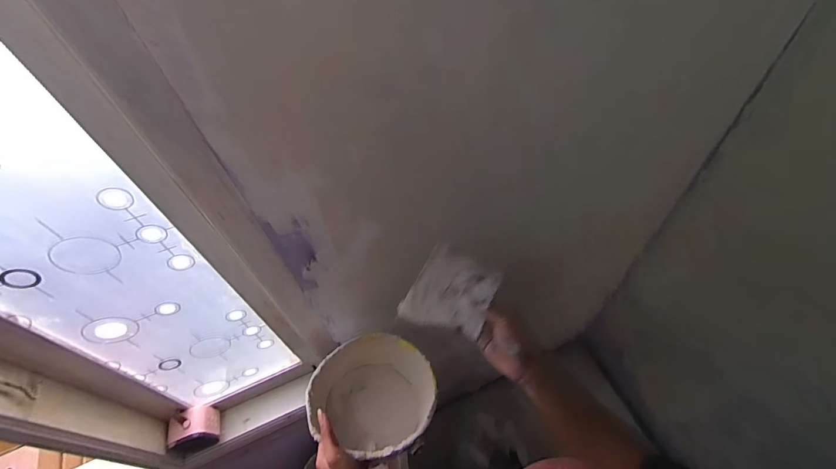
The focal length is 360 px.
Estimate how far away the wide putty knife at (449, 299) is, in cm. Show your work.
Opposite edges: (449, 245), (410, 323)
True size across the view ≈ 12.1 cm
Size in the image = √((449 − 410)² + (323 − 245)²) = 87 px
Depth = focal length × true size / size in the image = 360 × 12.1 / 87 = 50.1 cm
